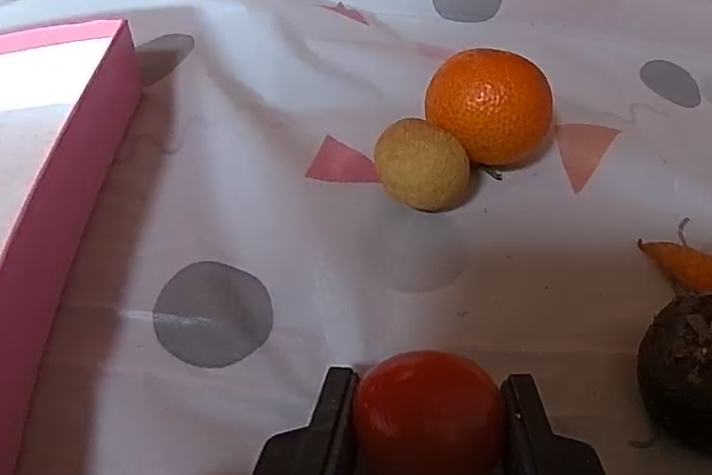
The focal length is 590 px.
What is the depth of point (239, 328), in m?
0.131
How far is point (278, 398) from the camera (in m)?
0.120
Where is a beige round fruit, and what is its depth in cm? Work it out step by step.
Location: (423, 166)
Endpoints: (377, 142), (466, 190)
Span in pixels = sqrt((466 - 377)**2 + (190 - 142)**2) = 101 px
True span ~ 2.8 cm
Distance = focal length * true span / span in pixels = 590 * 2.8 / 101 = 16.4 cm
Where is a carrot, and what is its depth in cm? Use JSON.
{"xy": [703, 273], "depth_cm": 15.4}
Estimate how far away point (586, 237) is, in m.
0.169
